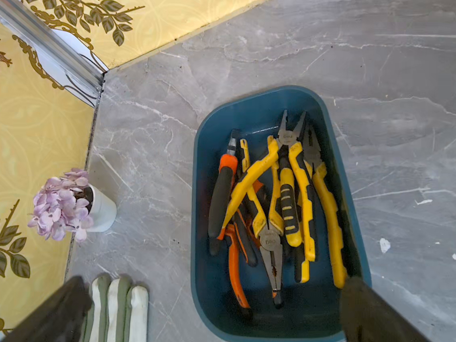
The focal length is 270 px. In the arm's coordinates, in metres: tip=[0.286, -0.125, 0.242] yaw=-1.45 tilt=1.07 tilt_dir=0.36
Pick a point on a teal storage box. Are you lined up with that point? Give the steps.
Teal storage box: pixel (224, 320)
Going straight down, the gripper lands at: (301, 307)
Gap right in the image ≈ -0.070 m
Gap up in the image ≈ -0.010 m
Image right, in the arm's axes = (cos(yaw), sin(yaw)) = (cos(-1.45), sin(-1.45)) = (0.121, -0.993)
Image up, in the arm's axes = (-sin(yaw), cos(yaw)) = (0.993, 0.121)
Move = gap right · image right + gap up · image up = -0.070 · (0.121, -0.993) + (-0.010) · (0.993, 0.121) = (-0.018, 0.068) m
Target = tip + move = (0.286, -0.125) + (-0.018, 0.068) = (0.268, -0.057) m
Length of the move = √((-0.018)² + 0.068²) = 0.070 m
Lined up (within 0.02 m)? 0.070 ≥ 0.02, so no
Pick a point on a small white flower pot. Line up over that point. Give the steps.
Small white flower pot: pixel (104, 206)
Going straight down, the gripper lands at: (301, 307)
Gap right in the image ≈ -0.270 m
Gap up in the image ≈ 0.132 m
Image right, in the arm's axes = (cos(yaw), sin(yaw)) = (cos(-1.45), sin(-1.45)) = (0.121, -0.993)
Image up, in the arm's axes = (-sin(yaw), cos(yaw)) = (0.993, 0.121)
Move = gap right · image right + gap up · image up = -0.270 · (0.121, -0.993) + 0.132 · (0.993, 0.121) = (0.098, 0.284) m
Target = tip + move = (0.286, -0.125) + (0.098, 0.284) = (0.384, 0.159) m
Length of the move = √(0.098² + 0.284²) = 0.300 m
Lined up already (within 0.02 m)? 0.300 ≥ 0.02, so no
